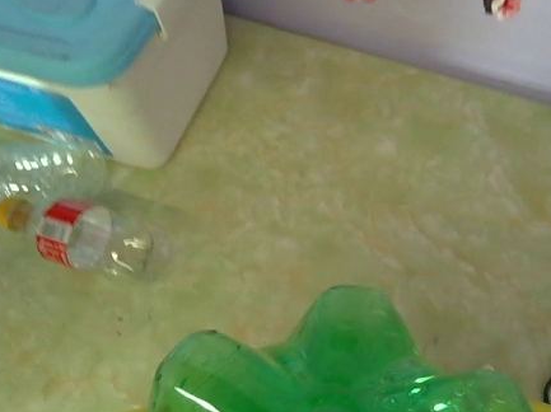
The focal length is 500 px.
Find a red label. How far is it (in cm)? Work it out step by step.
Pixel: (57, 221)
Edges: (50, 259), (72, 199)
Size in pixels = √((72 - 50)² + (259 - 199)²) = 64 px
Actual size ≈ 5.6 cm
Distance = focal length × actual size / size in pixels = 500 × 5.6 / 64 = 43.8 cm
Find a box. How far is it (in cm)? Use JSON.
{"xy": [85, 33], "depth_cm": 35.5}
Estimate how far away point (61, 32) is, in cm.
35.7
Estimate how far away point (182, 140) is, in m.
0.533
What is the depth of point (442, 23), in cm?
53.0
